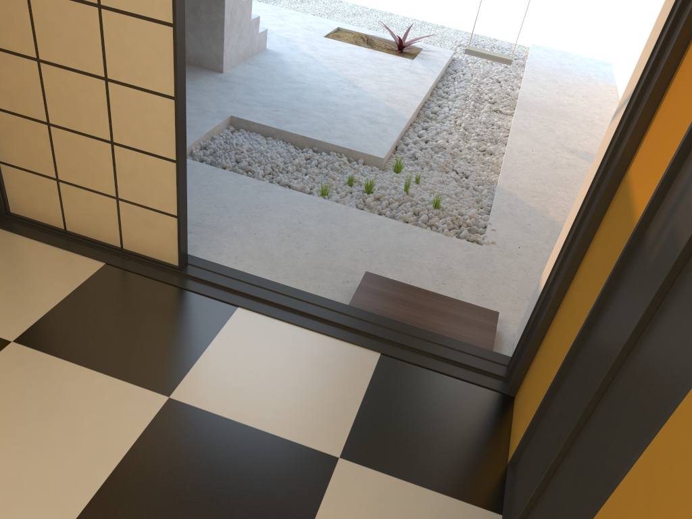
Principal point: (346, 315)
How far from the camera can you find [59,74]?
2356 mm

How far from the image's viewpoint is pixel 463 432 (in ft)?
7.50

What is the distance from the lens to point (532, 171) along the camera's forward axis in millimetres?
4678

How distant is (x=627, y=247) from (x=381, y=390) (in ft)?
3.66

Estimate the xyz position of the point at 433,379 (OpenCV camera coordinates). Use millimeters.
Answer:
(364, 265, 2485)

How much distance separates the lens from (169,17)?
2.09m

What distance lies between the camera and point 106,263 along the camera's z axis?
8.96 ft

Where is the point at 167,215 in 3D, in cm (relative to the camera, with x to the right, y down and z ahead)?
(-78, -44, 261)

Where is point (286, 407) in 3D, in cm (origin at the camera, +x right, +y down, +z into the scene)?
(-22, 34, 224)

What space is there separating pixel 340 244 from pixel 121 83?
4.85ft

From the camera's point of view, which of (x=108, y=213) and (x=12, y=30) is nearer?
(x=12, y=30)

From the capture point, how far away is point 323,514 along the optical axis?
1918 millimetres

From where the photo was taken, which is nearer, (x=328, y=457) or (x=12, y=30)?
(x=328, y=457)

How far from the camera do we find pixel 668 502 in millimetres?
927

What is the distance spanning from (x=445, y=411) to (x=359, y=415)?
350mm

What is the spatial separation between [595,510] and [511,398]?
4.18 feet

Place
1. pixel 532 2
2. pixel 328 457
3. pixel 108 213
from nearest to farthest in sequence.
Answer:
pixel 328 457, pixel 108 213, pixel 532 2

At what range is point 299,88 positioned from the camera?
511cm

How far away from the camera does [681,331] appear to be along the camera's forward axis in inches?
44.4

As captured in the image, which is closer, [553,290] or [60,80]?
[553,290]

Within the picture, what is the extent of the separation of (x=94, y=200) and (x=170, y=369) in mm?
940

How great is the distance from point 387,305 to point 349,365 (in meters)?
0.51

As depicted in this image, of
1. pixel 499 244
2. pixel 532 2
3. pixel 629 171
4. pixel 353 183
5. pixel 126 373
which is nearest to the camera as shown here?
pixel 629 171
